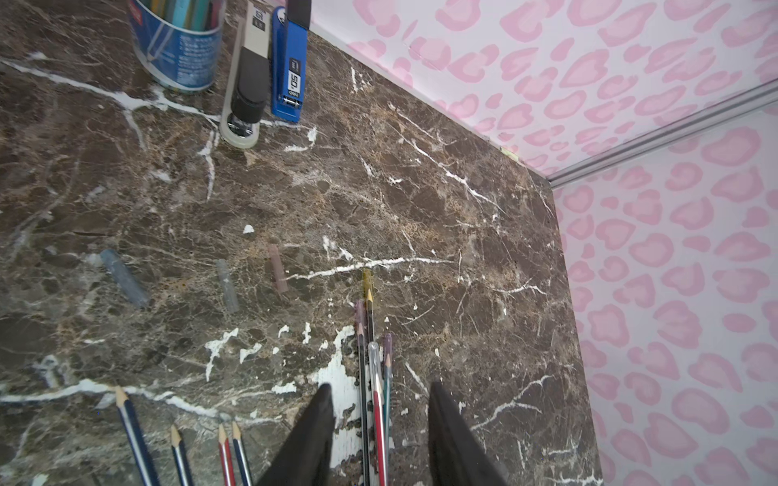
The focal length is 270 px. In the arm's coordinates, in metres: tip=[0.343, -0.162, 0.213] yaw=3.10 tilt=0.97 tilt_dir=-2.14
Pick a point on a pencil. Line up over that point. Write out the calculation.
Pencil: at (125, 407)
Where the gripper would land: (250, 361)
Gap right in the image ≈ -0.081 m
Gap up in the image ≈ -0.026 m
Image right, in the arm's axes = (cos(yaw), sin(yaw)) = (cos(3.10), sin(3.10)) = (-0.999, 0.042)
Image up, in the arm's axes = (-sin(yaw), cos(yaw)) = (-0.042, -0.999)
Move = gap right * image right + gap up * image up = -0.081 * (-0.999, 0.042) + (-0.026) * (-0.042, -0.999) = (0.082, 0.023) m
Target = tip + move = (0.343, -0.162) + (0.082, 0.023) = (0.425, -0.139) m
Distance to move = sqrt(0.082^2 + 0.023^2) = 0.085 m
Lined up before the move (within 0.02 m)? 0.085 >= 0.02, so no
